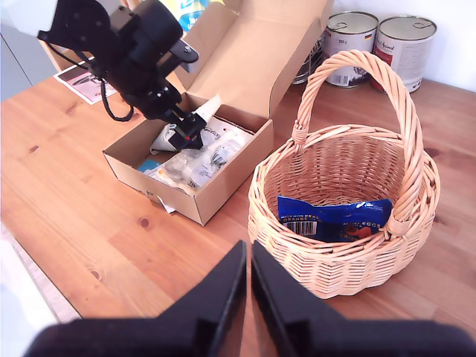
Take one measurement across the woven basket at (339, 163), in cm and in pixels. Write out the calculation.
Physical size ≈ 18.9 cm
Edge pixels: (287, 141), (431, 225)
Size in the image = √((431 - 287)² + (225 - 141)²) = 167 px
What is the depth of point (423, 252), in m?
0.442
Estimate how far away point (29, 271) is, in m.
0.480
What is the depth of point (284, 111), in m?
0.681
